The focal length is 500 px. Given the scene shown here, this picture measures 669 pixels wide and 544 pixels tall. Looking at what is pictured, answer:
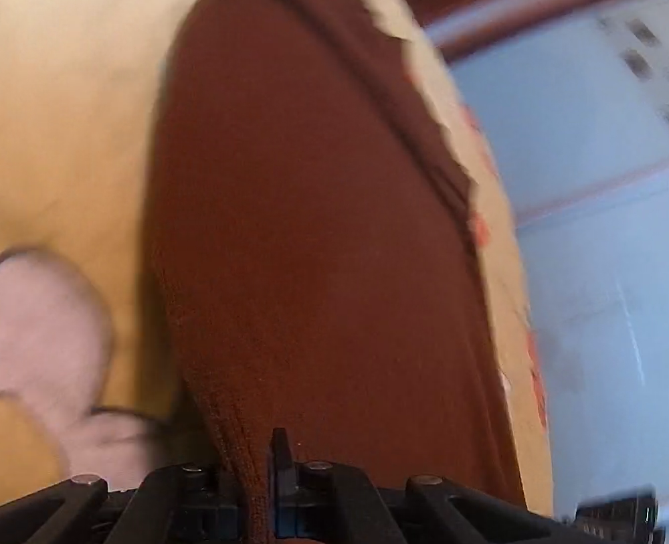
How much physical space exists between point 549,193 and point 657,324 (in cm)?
47.4

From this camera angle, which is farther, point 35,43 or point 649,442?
point 649,442

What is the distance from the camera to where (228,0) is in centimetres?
24.7

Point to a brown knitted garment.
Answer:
(296, 224)

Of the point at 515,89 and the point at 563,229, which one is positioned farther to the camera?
the point at 515,89

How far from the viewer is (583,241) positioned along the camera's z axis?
3.789ft

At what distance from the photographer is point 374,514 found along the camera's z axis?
78 millimetres

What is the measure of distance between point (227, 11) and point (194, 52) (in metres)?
0.059

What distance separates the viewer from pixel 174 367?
14.5 centimetres

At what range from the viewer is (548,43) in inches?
60.44

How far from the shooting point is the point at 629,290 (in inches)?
40.73

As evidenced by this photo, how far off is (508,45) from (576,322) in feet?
3.580

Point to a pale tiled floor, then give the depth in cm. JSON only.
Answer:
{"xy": [664, 279], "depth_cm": 99.3}

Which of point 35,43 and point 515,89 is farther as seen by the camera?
point 515,89

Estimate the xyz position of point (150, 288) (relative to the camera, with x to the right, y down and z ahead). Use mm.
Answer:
(-56, 4, 148)

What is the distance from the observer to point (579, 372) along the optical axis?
1023 mm

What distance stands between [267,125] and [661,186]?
4.091 feet

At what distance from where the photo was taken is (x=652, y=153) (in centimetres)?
114.6

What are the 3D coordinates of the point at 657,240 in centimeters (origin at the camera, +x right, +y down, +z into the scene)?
(79.7, -9.7, 104.2)
